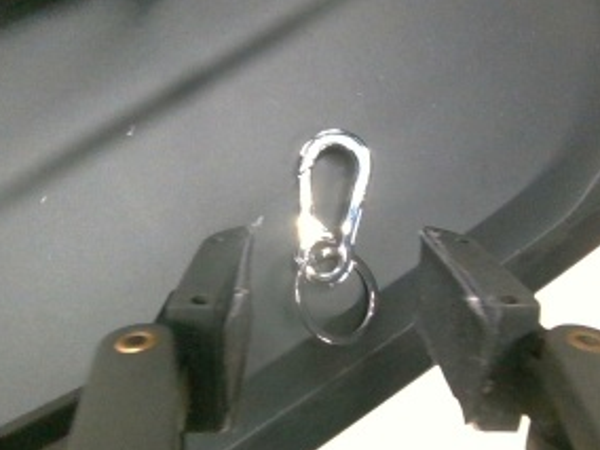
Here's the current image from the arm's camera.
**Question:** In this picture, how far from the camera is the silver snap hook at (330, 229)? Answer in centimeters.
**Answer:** 14.8 centimeters.

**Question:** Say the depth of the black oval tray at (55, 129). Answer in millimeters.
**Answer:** 136 millimeters.

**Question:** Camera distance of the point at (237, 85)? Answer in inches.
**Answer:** 5.8 inches.

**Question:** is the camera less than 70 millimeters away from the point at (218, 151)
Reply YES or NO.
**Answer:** NO.

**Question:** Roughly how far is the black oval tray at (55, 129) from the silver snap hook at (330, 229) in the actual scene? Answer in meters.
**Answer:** 0.089 meters.

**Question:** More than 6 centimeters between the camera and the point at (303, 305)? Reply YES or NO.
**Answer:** YES.

